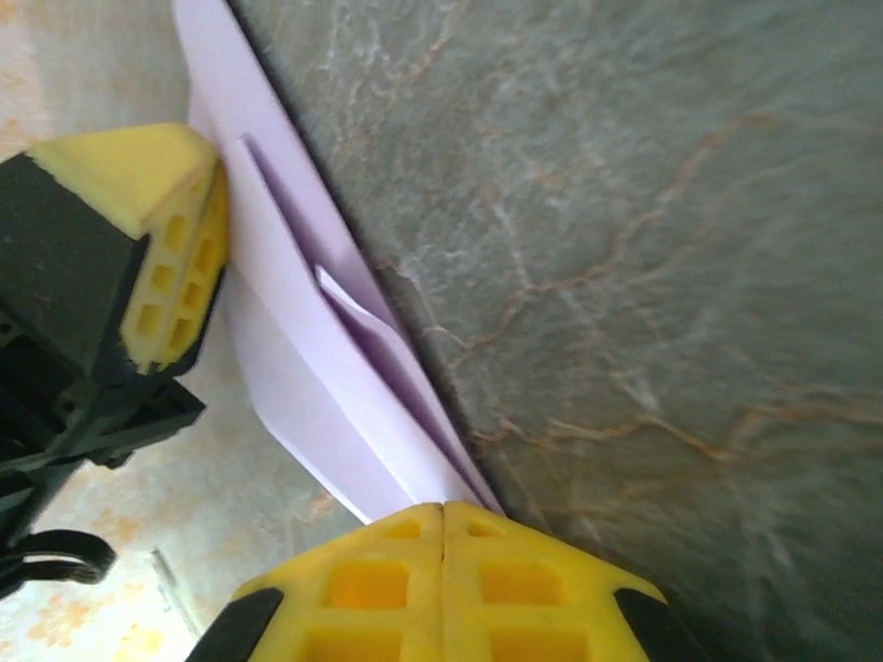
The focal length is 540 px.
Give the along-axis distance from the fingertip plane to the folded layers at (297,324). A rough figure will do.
5 centimeters
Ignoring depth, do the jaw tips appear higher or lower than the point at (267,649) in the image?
higher
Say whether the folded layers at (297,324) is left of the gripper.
yep
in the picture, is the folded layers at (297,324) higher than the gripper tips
yep
